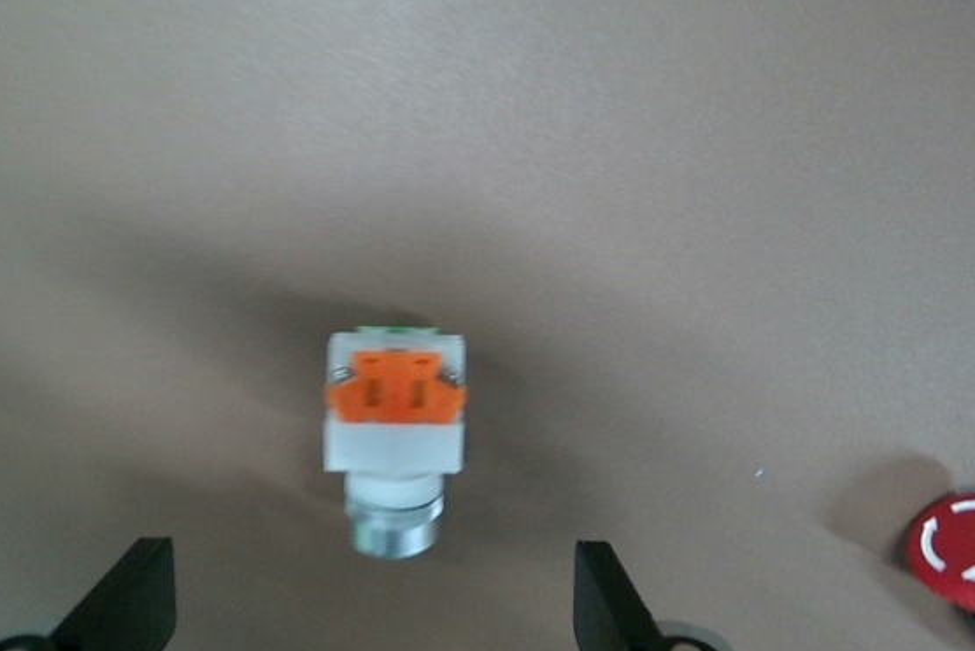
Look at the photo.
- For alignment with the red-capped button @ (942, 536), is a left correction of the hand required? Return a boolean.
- False
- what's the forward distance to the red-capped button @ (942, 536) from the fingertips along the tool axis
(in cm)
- Around 5.4 cm.
